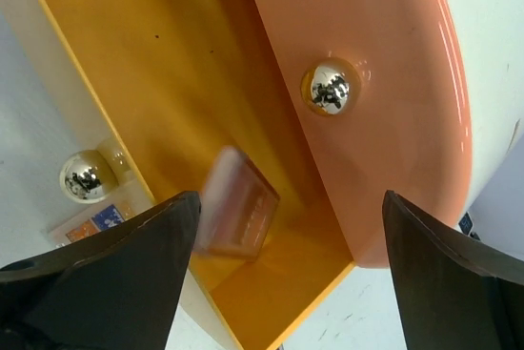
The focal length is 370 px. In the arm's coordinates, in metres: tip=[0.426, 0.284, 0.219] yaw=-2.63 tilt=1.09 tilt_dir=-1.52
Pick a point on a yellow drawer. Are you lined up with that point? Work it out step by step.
Yellow drawer: pixel (149, 7)
Going straight down, the gripper lands at: (201, 189)
Offset right in the picture: about -0.029 m
Offset up in the picture: about 0.100 m
Picture right, in the arm's axes = (cos(yaw), sin(yaw)) = (cos(-2.63), sin(-2.63)) = (-0.872, -0.490)
Picture up, in the arm's axes = (-sin(yaw), cos(yaw)) = (0.490, -0.872)
Move = offset right * picture right + offset up * picture up = -0.029 * (-0.872, -0.490) + 0.100 * (0.490, -0.872) = (0.074, -0.073) m
Target = tip + move = (0.426, 0.284) + (0.074, -0.073) = (0.500, 0.211) m
Length of the move = sqrt(0.074^2 + (-0.073)^2) = 0.104 m
Lined up (within 0.02 m)? 0.104 >= 0.02, so no
